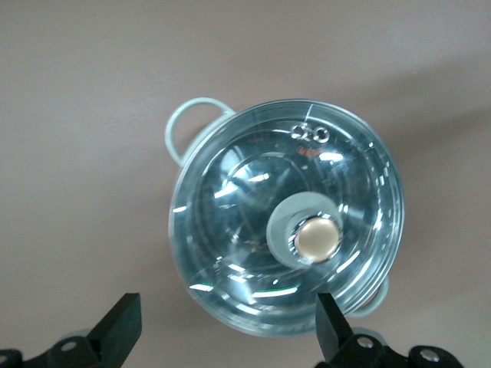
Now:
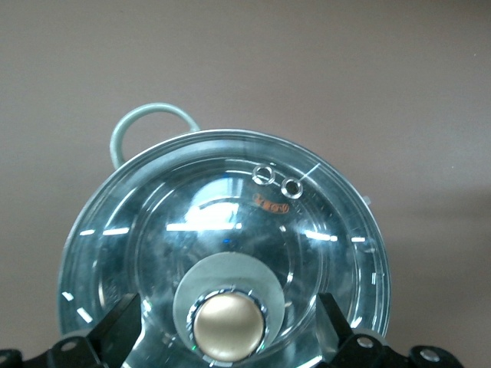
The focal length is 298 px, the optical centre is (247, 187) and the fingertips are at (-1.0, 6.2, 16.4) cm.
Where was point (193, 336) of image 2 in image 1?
[297, 253]
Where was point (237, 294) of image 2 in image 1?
[316, 217]
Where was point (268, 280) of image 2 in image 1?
[326, 203]
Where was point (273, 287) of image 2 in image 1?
[331, 206]
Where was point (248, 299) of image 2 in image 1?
[324, 218]
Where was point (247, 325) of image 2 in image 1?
[330, 234]
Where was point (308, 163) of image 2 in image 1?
[326, 112]
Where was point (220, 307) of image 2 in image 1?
[310, 229]
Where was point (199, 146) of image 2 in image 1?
[240, 124]
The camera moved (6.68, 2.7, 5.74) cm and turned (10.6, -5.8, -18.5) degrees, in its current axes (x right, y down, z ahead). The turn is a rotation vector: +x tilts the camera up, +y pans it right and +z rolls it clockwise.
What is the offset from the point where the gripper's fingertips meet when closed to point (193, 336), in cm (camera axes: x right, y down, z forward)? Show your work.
In image 1: (297, 253)
Lens distortion: small
Without the rotation = (297, 253) rotated by (-10.6, 5.8, 18.5) degrees = (297, 334)
Parallax in x = 297 − 193 = 104 px
Pixels from centre = 297 − 247 = 50 px
Depth = (focal length × move right − pixels from centre × move ahead) / parallax = (298 × 6.68 − 50 × 5.74) / 104 = (1990.64 − 287) / 104 = 1703.64 / 104 = 16.4 cm
Right of the camera ≈ -3.0 cm
Down from the camera ≈ 8.4 cm
Offset = (right, down, depth) − fingertips = (-3.0, 8.4, 16.4) − (-1.0, 6.2, 16.4) = (-2.0, 2.2, 0.0) cm
Is that point where the fingertips would close? no
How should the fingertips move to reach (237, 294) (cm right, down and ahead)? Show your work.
In image 1: (316, 217)
Lens distortion: small
Without the rotation = (316, 217) rotated by (-10.6, 5.8, 18.5) degrees = (329, 303)
Parallax in x = 329 − 237 = 92 px
Pixels from centre = 329 − 247 = 82 px
Depth = (focal length × move right − pixels from centre × move ahead) / parallax = (298 × 6.68 − 82 × 5.74) / 92 = (1990.64 − 470.68) / 92 = 1519.96 / 92 = 16.5 cm
Right of the camera = (x − centre x) × depth / focal length = (237 − 247) × 16.5 / 298 = -0.6 cm
Down from the camera = (y − centre y) × depth / focal length = (294 − 187) × 16.5 / 298 = 5.9 cm
Offset = (right, down, depth) − fingertips = (-0.6, 5.9, 16.5) − (-1.0, 6.2, 16.4) = (0.4, -0.3, 0.1) cm
Is that point where the fingertips would close? yes
